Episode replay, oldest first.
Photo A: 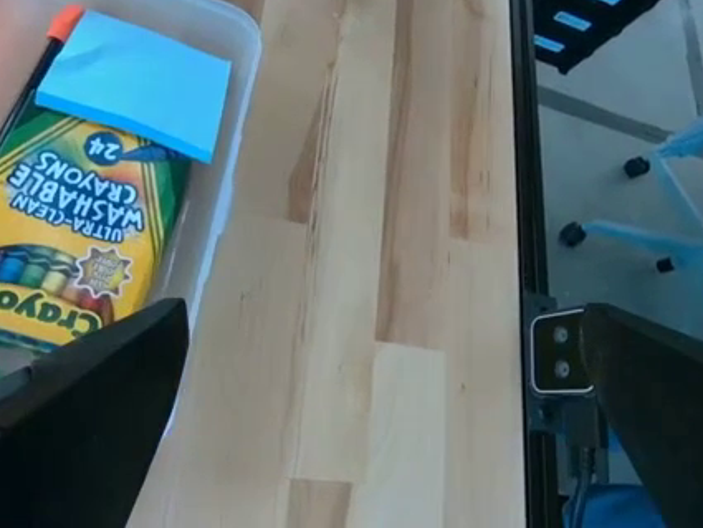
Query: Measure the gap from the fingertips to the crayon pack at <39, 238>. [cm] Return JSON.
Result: {"result_cm": 16.8}
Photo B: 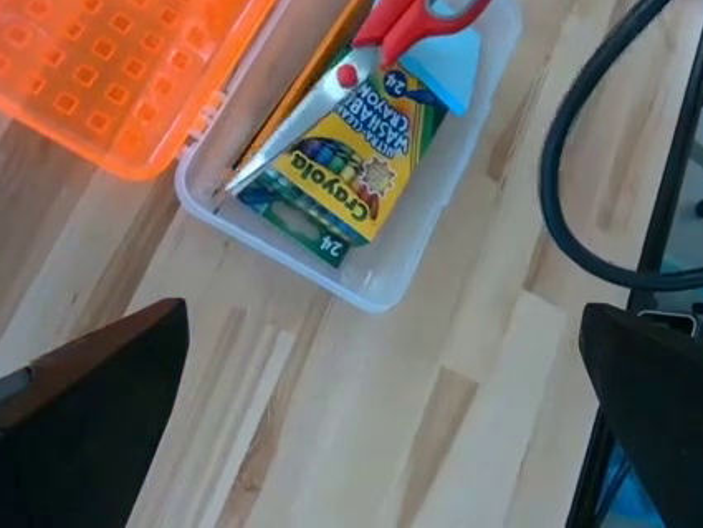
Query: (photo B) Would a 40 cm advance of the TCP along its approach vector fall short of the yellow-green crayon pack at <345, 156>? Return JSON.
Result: {"result": false}
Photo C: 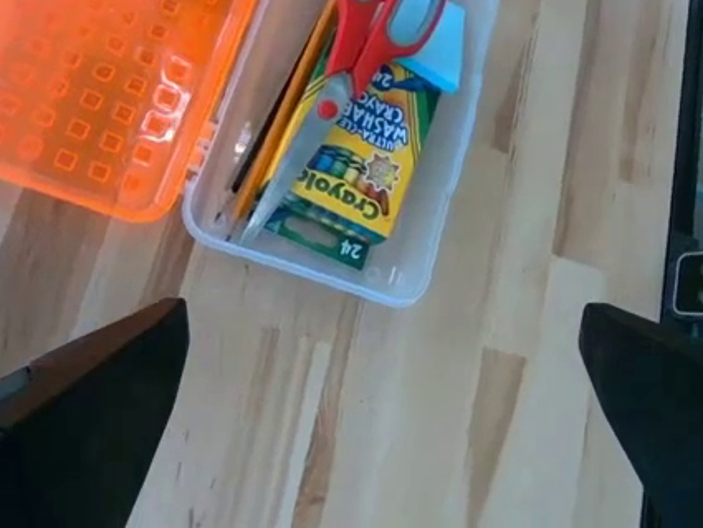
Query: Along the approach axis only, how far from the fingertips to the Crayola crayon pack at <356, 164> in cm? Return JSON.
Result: {"result_cm": 18.6}
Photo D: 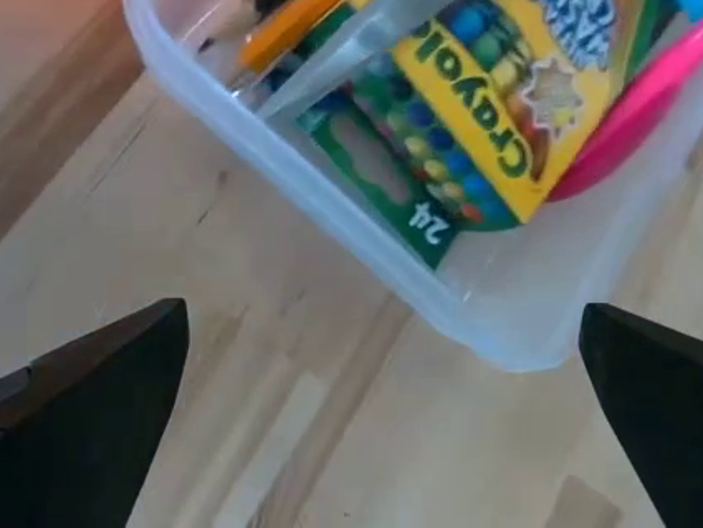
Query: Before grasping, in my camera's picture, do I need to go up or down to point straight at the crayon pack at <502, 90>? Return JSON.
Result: {"result": "up"}
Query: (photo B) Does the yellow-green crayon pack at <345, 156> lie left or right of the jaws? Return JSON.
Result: {"result": "left"}
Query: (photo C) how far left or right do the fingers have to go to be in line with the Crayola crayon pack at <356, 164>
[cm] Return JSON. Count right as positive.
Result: {"right_cm": -0.6}
